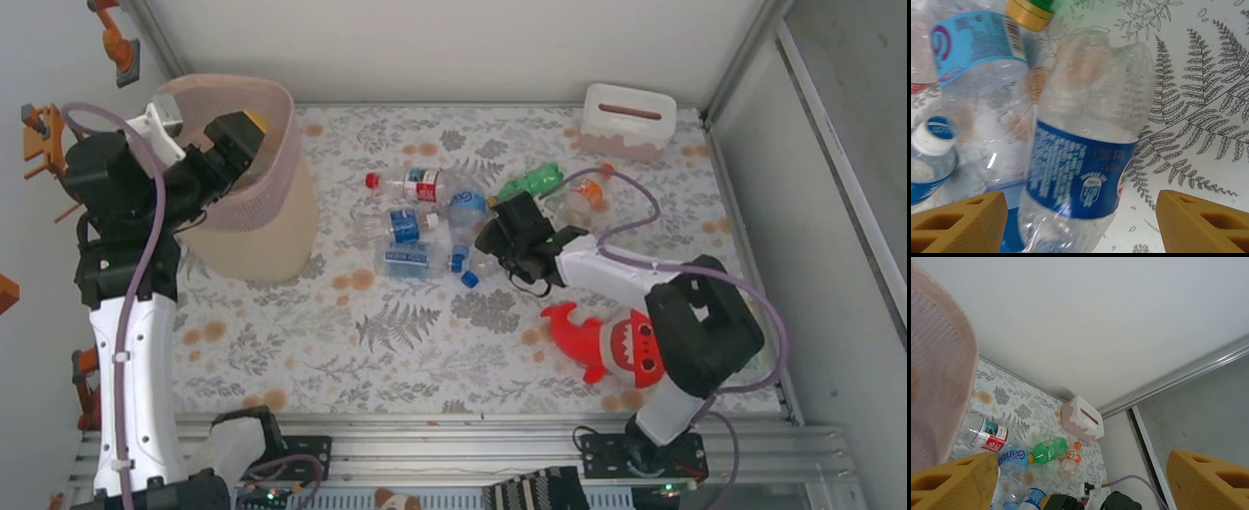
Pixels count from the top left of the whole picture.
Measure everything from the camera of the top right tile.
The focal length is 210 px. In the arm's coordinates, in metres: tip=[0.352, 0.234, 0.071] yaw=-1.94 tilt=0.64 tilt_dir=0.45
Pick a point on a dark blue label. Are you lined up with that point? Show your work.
Dark blue label: pixel (1082, 158)
Spot straight below the gripper: (1086, 198)
Gap right in the picture ≈ 0.000 m
Gap up in the picture ≈ 0.019 m
Picture right, in the arm's axes = (cos(yaw), sin(yaw)) = (cos(-1.94), sin(-1.94)) = (-0.361, -0.933)
Picture up, in the arm's axes = (-sin(yaw), cos(yaw)) = (0.933, -0.361)
Move = gap right × picture right + gap up × picture up = 0.000 × (-0.361, -0.933) + 0.019 × (0.933, -0.361) = (0.018, -0.007) m
Target = tip + move = (0.352, 0.234) + (0.018, -0.007) = (0.370, 0.227) m
Distance to move = √(0.018² + (-0.007)²) = 0.019 m
Lined up (within 0.02 m)? 0.019 < 0.02, so yes
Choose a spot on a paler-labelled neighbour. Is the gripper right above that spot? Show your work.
Paler-labelled neighbour: pixel (979, 79)
Spot straight below the gripper: (1086, 198)
Gap right in the picture ≈ -0.088 m
Gap up in the picture ≈ 0.065 m
Picture right, in the arm's axes = (cos(yaw), sin(yaw)) = (cos(-1.94), sin(-1.94)) = (-0.361, -0.933)
Picture up, in the arm's axes = (-sin(yaw), cos(yaw)) = (0.933, -0.361)
Move = gap right × picture right + gap up × picture up = -0.088 × (-0.361, -0.933) + 0.065 × (0.933, -0.361) = (0.092, 0.059) m
Target = tip + move = (0.352, 0.234) + (0.092, 0.059) = (0.444, 0.293) m
Distance to move = √(0.092² + 0.059²) = 0.109 m
Lined up (within 0.02 m)? 0.109 ≥ 0.02, so no
